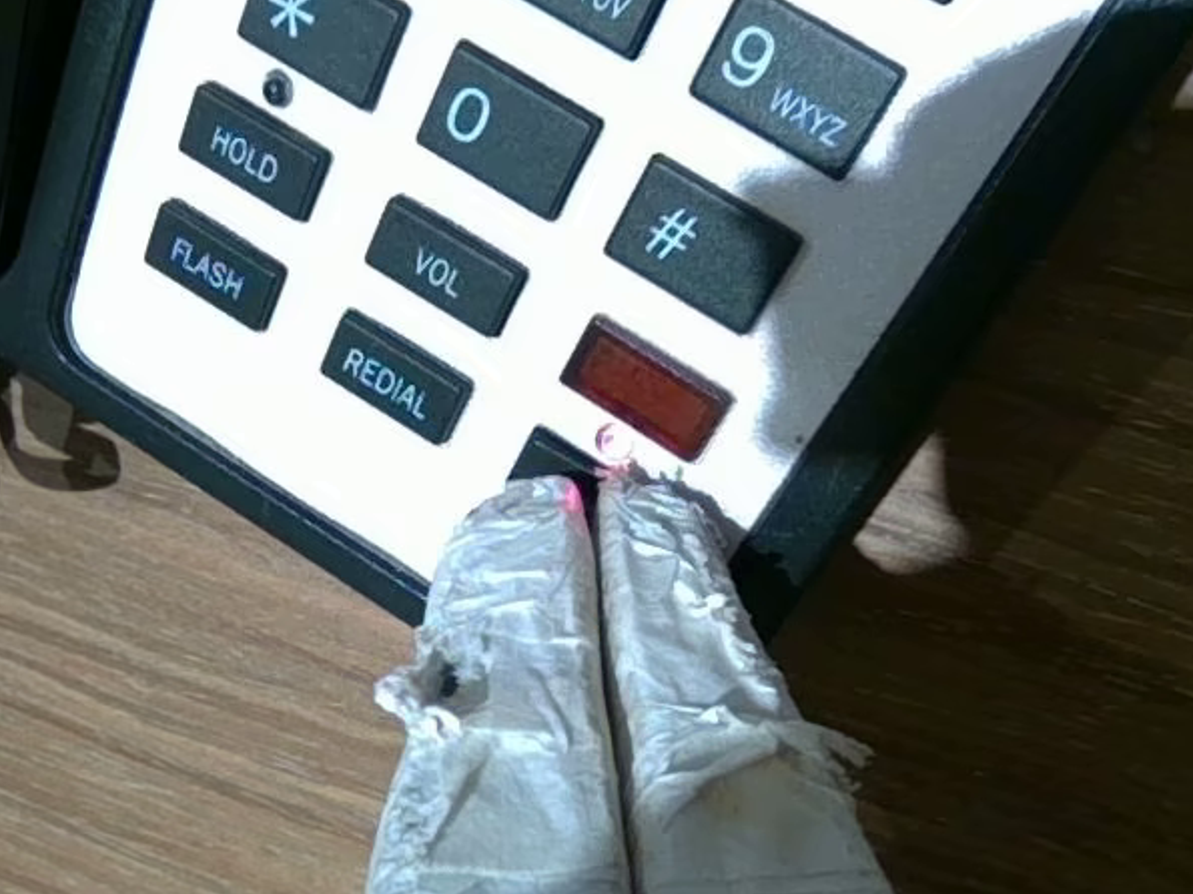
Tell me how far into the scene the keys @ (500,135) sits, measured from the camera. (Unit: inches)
4.3 in
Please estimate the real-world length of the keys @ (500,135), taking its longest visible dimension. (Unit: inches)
0.5 in
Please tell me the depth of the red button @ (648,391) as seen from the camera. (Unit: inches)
4.4 in
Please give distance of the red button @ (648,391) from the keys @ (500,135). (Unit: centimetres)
2.5 cm
